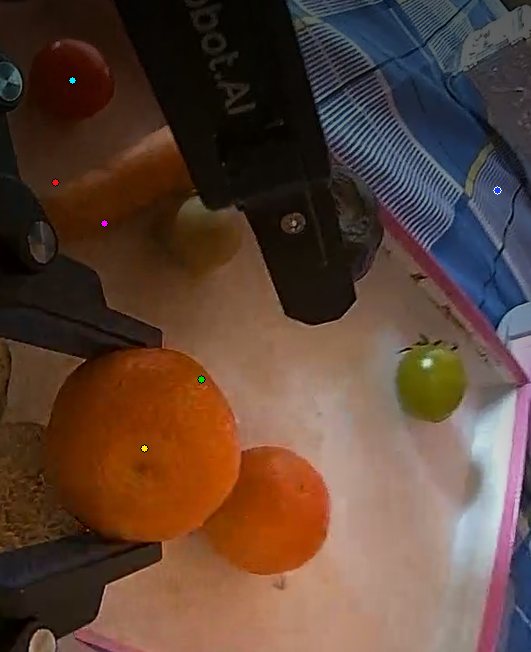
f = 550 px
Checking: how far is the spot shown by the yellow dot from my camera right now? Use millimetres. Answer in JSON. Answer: {"answer_mm": 93}
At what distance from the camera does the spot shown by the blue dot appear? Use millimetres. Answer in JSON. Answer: {"answer_mm": 402}
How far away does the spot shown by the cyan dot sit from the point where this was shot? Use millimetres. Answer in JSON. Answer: {"answer_mm": 157}
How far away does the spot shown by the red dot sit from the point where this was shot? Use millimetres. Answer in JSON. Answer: {"answer_mm": 164}
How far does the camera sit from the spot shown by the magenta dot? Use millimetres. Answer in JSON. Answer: {"answer_mm": 159}
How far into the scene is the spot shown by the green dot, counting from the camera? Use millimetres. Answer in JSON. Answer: {"answer_mm": 106}
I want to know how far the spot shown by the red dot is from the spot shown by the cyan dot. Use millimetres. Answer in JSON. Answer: {"answer_mm": 34}
